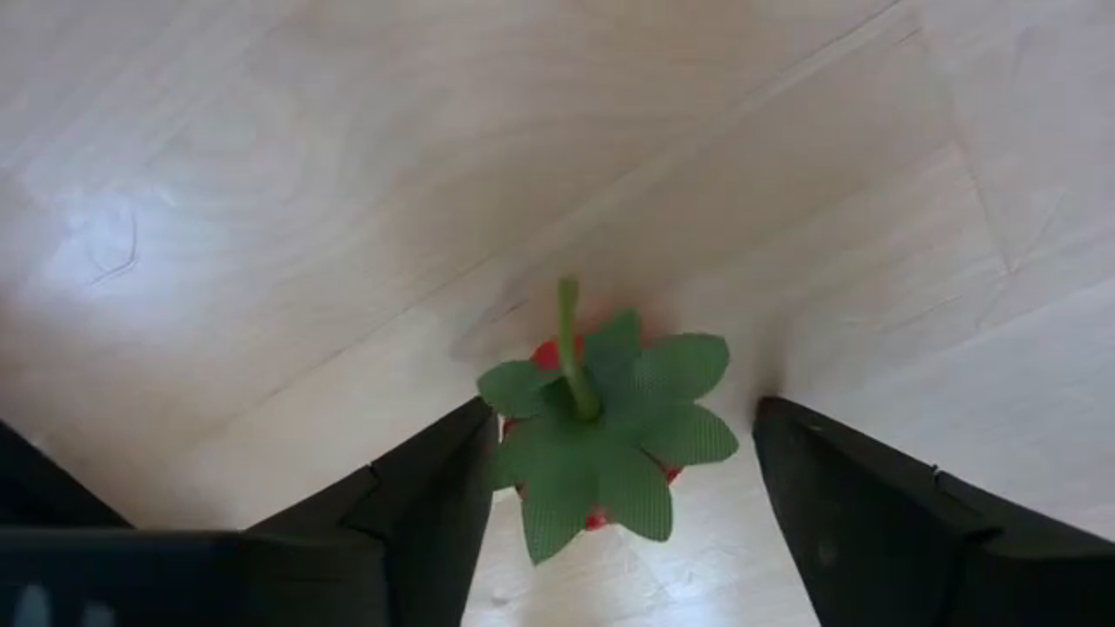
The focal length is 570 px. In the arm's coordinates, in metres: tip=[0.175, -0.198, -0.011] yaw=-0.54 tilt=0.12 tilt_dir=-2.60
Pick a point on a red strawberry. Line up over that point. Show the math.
Red strawberry: at (593, 434)
Spot straight below the gripper: (615, 417)
Error right in the picture ≈ -0.004 m
Error up in the picture ≈ 0.003 m
Picture right, in the arm's axes = (cos(yaw), sin(yaw)) = (cos(-0.54), sin(-0.54)) = (0.858, -0.514)
Picture up, in the arm's axes = (-sin(yaw), cos(yaw)) = (0.514, 0.858)
Move = error right * picture right + error up * picture up = -0.004 * (0.858, -0.514) + 0.003 * (0.514, 0.858) = (-0.002, 0.005) m
Target = tip + move = (0.175, -0.198) + (-0.002, 0.005) = (0.173, -0.193) m
Distance to move = sqrt((-0.002)^2 + 0.005^2) = 0.005 m
Lined up before the move (within 0.02 m)? 0.005 < 0.02, so yes
